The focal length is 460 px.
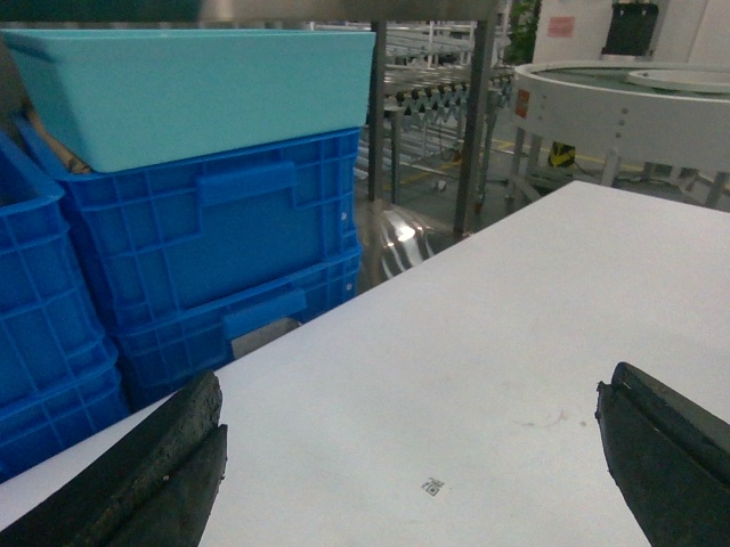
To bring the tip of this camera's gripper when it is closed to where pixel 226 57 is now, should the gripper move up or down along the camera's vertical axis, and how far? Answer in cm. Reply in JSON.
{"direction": "up", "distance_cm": 22.2}

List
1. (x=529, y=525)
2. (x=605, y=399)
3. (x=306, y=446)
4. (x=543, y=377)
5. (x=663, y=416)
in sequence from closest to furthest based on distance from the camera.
1. (x=663, y=416)
2. (x=605, y=399)
3. (x=529, y=525)
4. (x=306, y=446)
5. (x=543, y=377)

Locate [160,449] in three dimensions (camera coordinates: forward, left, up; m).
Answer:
(0.079, 0.037, -0.029)

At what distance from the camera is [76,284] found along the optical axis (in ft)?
1.225

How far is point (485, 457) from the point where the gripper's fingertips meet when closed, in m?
0.320

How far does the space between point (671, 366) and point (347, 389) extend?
0.348m

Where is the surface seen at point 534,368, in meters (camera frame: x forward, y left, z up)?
(0.487, -0.169, -0.090)

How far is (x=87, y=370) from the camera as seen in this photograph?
1.306 feet

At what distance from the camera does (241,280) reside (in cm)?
51.8

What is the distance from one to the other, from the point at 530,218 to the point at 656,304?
0.305 meters

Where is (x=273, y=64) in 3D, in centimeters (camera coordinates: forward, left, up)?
(43.3, 9.6, 20.8)

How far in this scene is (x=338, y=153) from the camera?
0.536 meters

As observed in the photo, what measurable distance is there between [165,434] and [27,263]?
0.342 m

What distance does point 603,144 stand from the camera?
178.1 centimetres

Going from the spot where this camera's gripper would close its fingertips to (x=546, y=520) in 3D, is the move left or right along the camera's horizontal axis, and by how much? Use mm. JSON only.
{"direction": "right", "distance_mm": 117}

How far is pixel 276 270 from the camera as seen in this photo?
54.8cm

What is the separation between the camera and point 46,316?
35.8cm

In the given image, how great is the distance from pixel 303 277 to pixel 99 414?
258 mm

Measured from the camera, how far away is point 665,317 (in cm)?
57.6

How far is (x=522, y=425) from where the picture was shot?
1.358 feet

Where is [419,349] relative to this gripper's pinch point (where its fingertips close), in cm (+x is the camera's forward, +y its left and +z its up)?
(41.7, -4.1, -5.1)

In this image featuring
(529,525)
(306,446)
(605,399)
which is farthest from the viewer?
(306,446)

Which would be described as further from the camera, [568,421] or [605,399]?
[568,421]

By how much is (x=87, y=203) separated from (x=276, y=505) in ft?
0.962

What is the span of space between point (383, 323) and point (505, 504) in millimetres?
260

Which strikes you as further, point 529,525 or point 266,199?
point 266,199

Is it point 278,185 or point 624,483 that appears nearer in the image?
point 624,483
